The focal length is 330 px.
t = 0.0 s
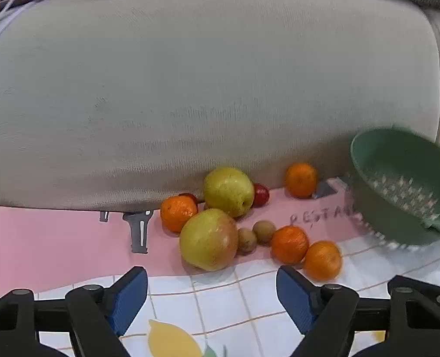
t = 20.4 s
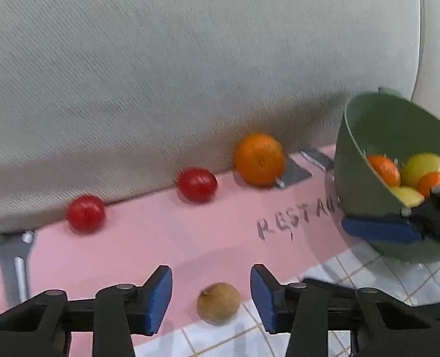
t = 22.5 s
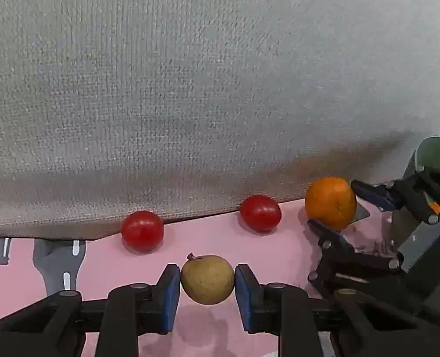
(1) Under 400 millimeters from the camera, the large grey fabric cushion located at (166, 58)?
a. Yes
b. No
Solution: a. Yes
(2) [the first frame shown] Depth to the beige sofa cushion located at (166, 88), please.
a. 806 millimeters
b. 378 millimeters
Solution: b. 378 millimeters
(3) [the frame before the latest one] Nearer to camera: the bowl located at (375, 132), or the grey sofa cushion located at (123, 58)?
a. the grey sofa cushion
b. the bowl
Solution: a. the grey sofa cushion
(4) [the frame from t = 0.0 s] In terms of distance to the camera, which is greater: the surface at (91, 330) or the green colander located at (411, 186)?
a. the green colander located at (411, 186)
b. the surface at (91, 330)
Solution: a. the green colander located at (411, 186)
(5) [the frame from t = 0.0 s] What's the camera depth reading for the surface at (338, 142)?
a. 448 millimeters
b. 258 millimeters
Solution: a. 448 millimeters
